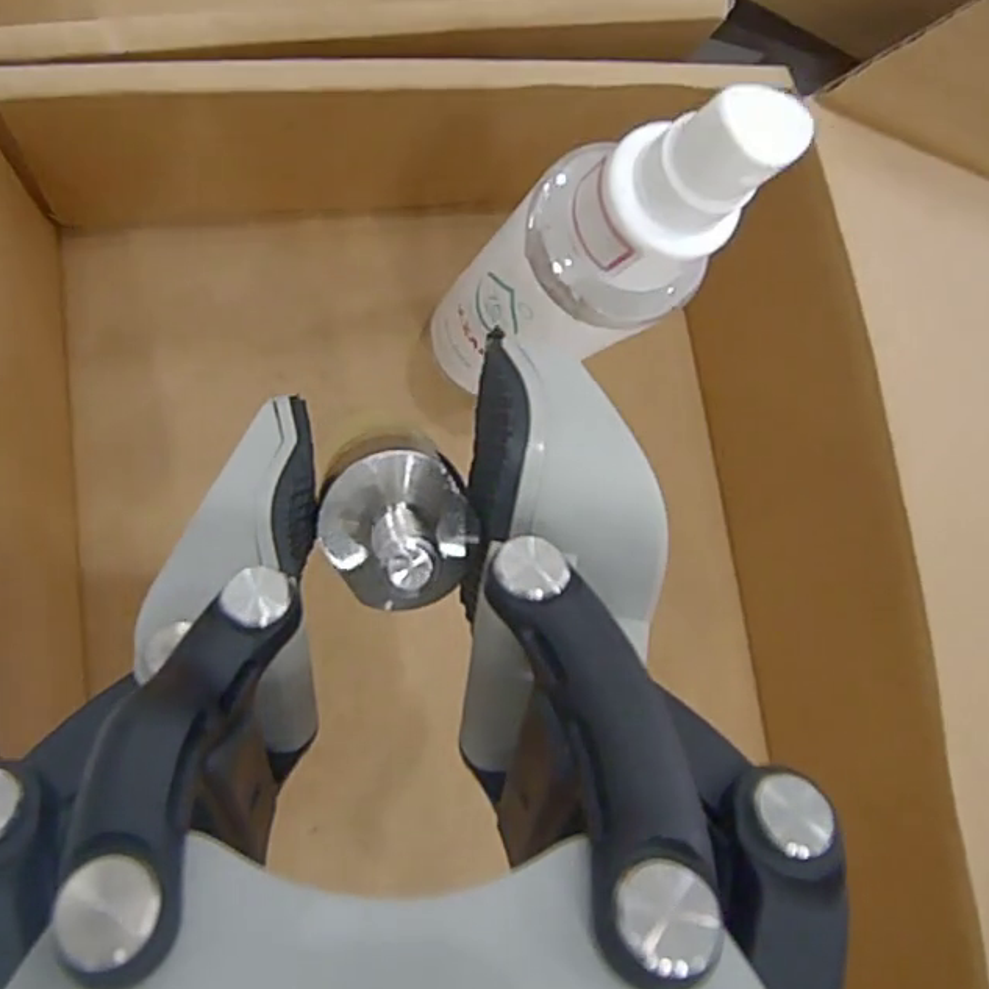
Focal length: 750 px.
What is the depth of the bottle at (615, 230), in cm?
15.1
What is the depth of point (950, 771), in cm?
17.9
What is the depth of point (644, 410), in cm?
25.0
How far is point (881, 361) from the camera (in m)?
0.20
